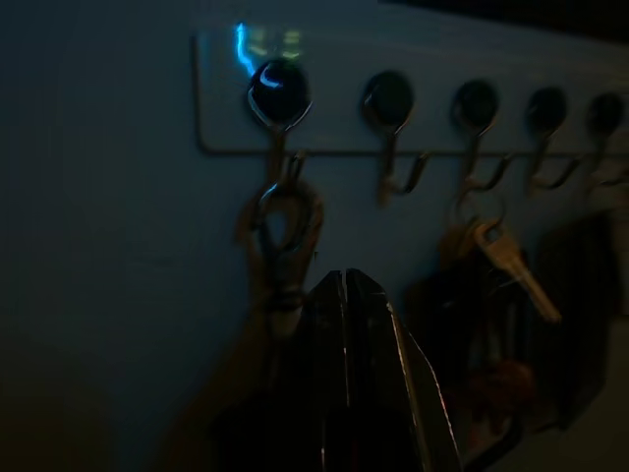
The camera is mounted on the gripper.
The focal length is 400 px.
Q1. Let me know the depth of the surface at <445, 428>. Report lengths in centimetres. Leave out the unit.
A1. 7

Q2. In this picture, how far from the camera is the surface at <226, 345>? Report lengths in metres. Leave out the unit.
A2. 0.13

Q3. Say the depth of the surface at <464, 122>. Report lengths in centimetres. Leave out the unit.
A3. 16

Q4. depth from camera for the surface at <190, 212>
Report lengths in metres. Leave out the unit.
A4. 0.12

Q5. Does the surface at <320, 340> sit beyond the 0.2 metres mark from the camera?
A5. nope

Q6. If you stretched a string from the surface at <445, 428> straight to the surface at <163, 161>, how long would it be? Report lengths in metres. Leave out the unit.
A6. 0.10

